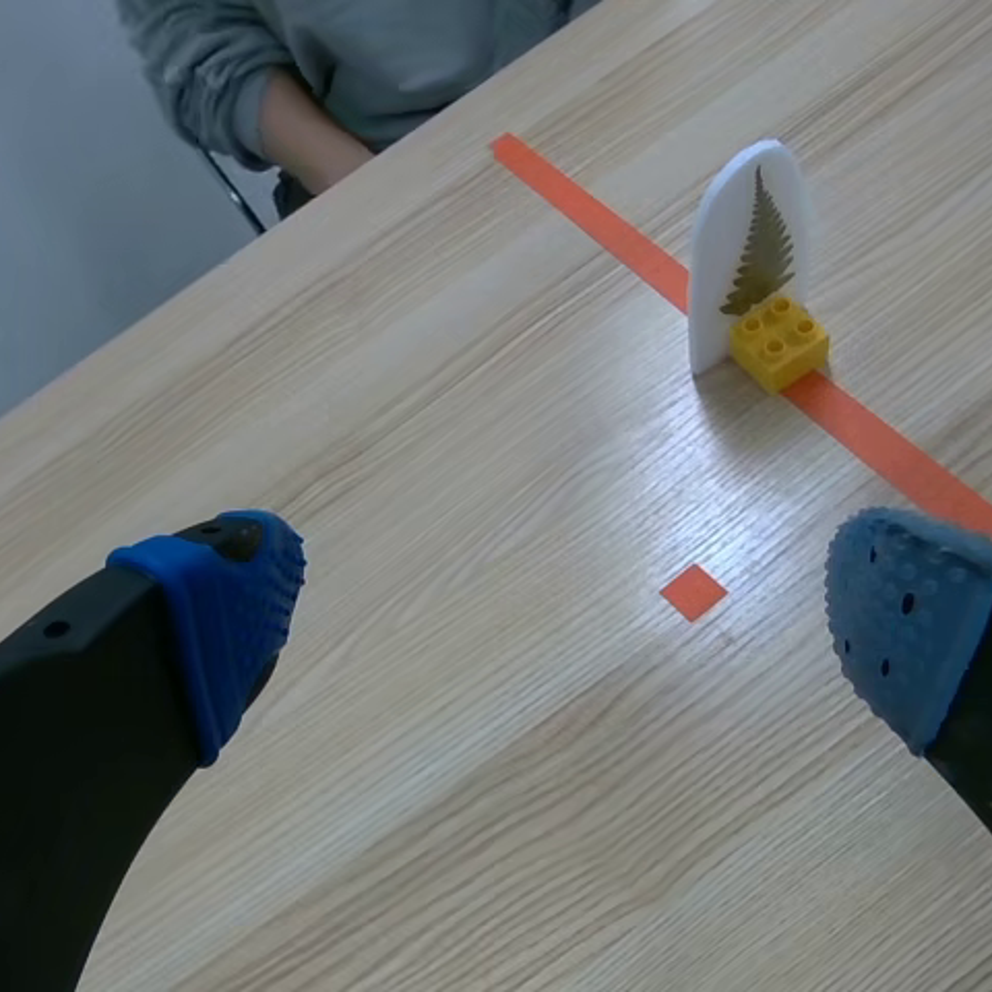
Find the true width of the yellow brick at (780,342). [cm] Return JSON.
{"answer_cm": 3.5}

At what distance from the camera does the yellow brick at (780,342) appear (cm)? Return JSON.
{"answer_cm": 36.2}

